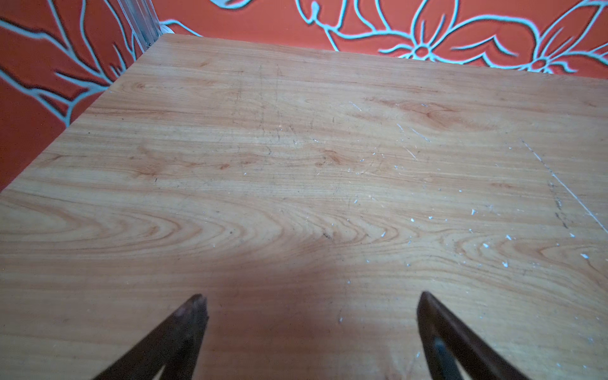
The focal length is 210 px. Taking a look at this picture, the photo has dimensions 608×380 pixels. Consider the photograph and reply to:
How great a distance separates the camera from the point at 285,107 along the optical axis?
28.0cm

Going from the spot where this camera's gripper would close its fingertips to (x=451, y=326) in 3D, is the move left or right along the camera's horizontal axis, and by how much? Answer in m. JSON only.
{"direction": "right", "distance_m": 0.051}

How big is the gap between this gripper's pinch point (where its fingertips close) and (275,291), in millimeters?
70

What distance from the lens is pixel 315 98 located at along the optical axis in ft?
0.978

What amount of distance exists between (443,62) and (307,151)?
1.092ft

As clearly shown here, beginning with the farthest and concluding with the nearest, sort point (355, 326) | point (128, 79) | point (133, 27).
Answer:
point (133, 27), point (128, 79), point (355, 326)

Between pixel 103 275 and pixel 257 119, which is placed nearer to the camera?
pixel 103 275

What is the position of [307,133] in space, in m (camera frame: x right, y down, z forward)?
(-0.002, -0.055, 0.255)

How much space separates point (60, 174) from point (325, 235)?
250 millimetres

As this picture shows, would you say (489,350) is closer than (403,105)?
Yes

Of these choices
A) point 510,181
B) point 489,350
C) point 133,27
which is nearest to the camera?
point 489,350

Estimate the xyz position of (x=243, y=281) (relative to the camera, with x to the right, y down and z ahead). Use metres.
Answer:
(-0.049, 0.068, 0.158)

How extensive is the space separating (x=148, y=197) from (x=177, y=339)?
0.157 meters

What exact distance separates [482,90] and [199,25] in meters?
0.499

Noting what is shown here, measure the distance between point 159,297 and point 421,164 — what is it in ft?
0.867

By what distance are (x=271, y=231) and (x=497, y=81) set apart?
17.46 inches

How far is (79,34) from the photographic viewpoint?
0.952 feet

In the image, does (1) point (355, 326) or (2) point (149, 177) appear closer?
(1) point (355, 326)

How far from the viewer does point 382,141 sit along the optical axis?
256mm

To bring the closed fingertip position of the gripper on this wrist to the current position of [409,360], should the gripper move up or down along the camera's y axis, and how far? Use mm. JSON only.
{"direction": "down", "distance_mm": 57}

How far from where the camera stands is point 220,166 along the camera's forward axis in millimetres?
217

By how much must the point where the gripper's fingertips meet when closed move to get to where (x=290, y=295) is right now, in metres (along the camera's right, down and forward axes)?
(-0.013, 0.026, 0.061)

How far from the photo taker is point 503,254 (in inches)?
7.26

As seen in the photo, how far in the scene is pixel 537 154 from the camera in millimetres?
262

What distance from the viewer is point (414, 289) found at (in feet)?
0.534

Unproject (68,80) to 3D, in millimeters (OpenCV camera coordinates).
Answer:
(-318, -126, 282)

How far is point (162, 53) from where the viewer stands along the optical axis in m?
0.335
